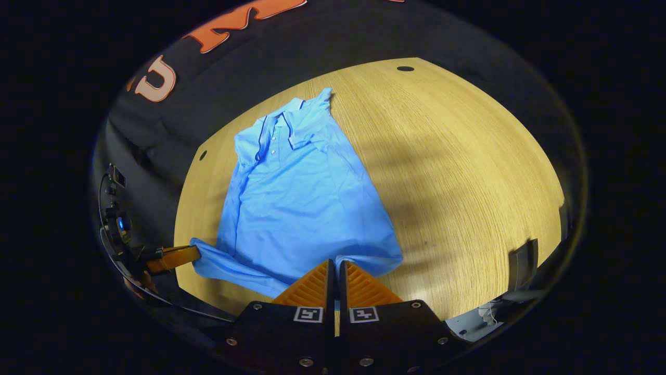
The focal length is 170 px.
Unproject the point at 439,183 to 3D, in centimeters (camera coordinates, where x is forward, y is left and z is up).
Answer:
(17.7, -13.1, 1.2)

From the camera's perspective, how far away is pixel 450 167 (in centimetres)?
17.8

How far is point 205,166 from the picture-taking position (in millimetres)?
452

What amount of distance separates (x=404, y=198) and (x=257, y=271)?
0.223 m

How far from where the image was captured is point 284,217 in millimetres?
231

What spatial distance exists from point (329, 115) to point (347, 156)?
128 millimetres

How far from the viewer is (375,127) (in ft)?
0.823

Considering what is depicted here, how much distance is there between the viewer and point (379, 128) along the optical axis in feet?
0.812

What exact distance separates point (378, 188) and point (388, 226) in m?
0.057

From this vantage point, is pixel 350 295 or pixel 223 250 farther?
pixel 223 250

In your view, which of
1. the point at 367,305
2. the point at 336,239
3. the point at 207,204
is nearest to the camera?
the point at 367,305

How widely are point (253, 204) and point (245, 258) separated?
104 mm

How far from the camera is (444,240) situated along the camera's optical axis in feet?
0.486

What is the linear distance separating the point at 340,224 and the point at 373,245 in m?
0.050

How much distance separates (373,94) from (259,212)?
0.351 m

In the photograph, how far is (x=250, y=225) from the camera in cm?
24.5

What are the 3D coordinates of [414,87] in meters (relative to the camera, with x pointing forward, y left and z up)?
(0.269, -0.180, 0.262)

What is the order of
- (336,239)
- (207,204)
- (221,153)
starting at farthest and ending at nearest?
(221,153) > (207,204) > (336,239)

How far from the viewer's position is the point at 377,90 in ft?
0.992

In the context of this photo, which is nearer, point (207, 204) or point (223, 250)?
point (223, 250)

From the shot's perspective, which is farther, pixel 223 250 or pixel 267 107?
pixel 267 107

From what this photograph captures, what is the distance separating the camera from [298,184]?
24.8cm

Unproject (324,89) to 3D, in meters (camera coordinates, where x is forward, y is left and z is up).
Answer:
(0.320, 0.021, 0.270)
